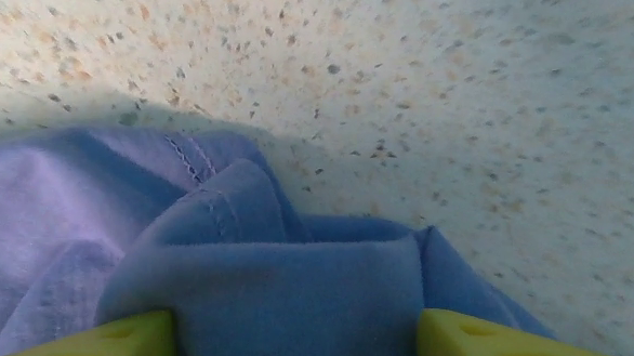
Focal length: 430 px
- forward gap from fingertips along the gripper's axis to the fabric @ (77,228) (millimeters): 28
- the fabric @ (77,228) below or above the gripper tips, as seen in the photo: above
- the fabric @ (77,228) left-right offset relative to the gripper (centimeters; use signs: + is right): -6.0
